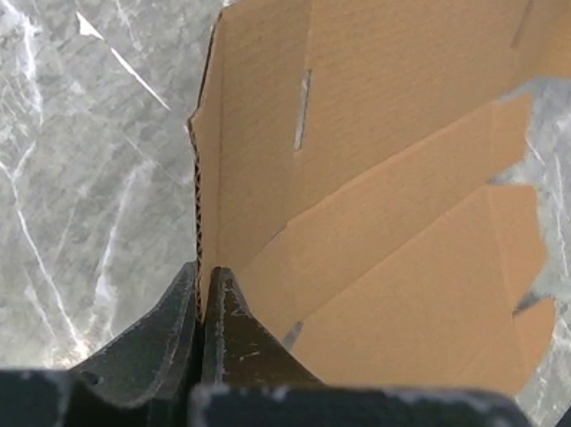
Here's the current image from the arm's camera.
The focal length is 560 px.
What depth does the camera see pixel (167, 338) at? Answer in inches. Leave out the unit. 3.7
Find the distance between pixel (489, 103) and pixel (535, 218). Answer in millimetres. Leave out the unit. 119
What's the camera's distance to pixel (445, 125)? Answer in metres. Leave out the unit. 0.275
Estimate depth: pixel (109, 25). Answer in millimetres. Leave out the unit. 392
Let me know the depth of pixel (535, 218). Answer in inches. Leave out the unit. 15.3
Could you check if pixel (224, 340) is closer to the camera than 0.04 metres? no
